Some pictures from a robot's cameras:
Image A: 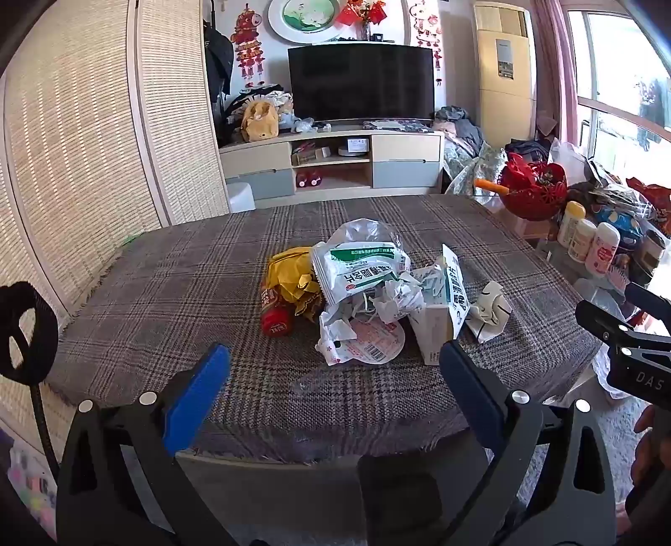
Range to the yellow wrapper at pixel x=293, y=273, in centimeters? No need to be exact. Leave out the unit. 27
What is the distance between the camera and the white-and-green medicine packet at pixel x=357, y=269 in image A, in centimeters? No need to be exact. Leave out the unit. 28
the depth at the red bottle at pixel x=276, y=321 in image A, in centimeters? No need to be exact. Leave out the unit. 29
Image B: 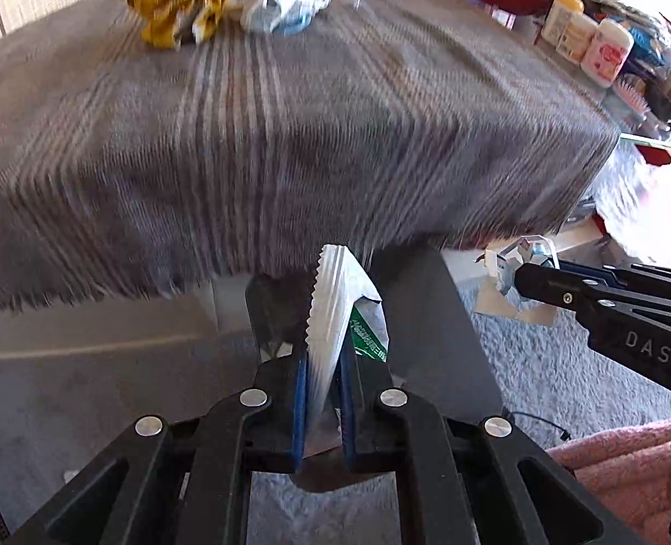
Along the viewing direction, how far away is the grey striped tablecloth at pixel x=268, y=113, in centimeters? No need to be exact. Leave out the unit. 17
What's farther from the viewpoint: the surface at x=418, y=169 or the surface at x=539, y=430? surface at x=539, y=430
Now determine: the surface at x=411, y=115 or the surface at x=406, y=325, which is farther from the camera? surface at x=406, y=325
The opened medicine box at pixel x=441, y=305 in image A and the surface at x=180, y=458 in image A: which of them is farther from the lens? surface at x=180, y=458 in image A
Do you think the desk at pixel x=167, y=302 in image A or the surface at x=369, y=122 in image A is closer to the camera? desk at pixel x=167, y=302 in image A
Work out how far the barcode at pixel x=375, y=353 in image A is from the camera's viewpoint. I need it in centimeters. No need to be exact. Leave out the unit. 25
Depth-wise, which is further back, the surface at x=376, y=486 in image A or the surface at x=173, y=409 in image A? surface at x=376, y=486 in image A
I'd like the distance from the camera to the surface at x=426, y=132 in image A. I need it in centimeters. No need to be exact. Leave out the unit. 138
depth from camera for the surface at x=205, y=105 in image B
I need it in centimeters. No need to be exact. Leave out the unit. 17
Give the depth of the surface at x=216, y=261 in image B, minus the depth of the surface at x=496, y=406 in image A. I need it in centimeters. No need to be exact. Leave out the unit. 19
